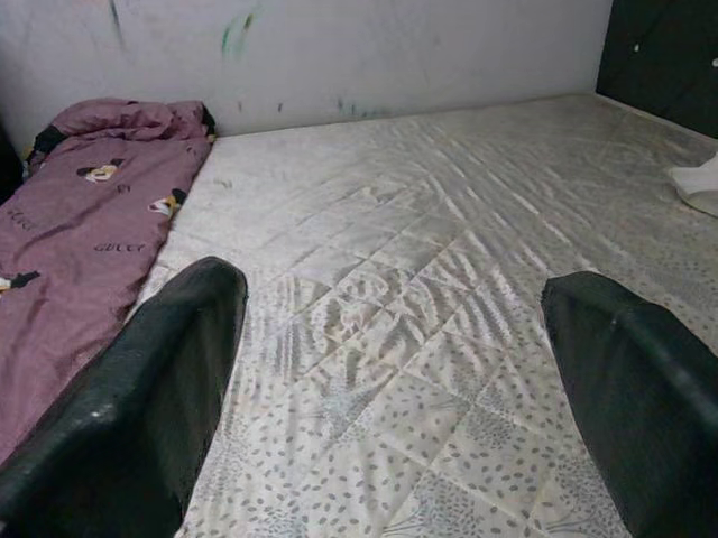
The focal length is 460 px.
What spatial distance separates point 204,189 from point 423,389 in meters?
0.762

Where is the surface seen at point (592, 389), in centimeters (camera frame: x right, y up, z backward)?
(4.4, -2.4, -8.5)

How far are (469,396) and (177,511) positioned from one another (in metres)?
0.493

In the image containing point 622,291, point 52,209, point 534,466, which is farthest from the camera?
point 52,209

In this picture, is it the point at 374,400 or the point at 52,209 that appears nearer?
the point at 374,400

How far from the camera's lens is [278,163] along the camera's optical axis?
117.4 cm

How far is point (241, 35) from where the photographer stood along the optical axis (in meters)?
1.282

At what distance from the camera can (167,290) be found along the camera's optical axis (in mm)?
80

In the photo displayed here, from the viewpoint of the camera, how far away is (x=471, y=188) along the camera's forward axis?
0.976m

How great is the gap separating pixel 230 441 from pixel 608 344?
0.495 metres

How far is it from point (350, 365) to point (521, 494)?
240 mm

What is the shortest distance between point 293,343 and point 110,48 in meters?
1.114

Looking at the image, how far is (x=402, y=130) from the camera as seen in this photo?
1323mm

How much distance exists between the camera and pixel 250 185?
1.072m

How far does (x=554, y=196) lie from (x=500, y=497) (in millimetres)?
666

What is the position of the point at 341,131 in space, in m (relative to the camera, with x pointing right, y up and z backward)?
(-0.049, 0.391, -1.350)

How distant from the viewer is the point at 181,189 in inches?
41.24

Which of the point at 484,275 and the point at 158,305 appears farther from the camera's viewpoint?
the point at 484,275

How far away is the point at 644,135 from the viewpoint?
117.1 centimetres

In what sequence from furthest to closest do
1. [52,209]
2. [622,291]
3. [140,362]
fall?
[52,209] → [622,291] → [140,362]

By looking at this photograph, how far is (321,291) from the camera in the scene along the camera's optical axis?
711 millimetres

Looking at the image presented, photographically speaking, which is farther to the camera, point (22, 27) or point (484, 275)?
point (22, 27)

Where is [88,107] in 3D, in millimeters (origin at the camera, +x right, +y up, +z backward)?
(-756, 439, -1275)
